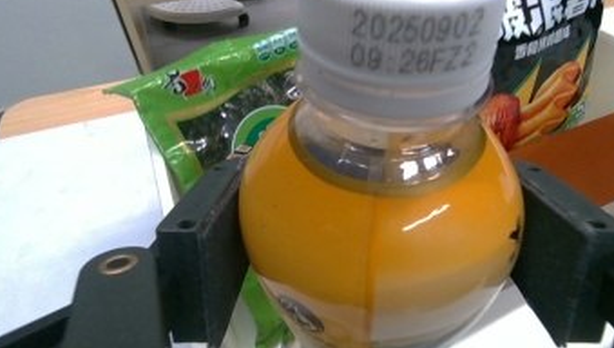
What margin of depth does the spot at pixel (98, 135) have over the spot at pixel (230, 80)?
12.1 centimetres.
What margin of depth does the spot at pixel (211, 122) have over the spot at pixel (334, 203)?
12.1 centimetres.
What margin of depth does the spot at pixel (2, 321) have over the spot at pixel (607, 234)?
14.3 centimetres.
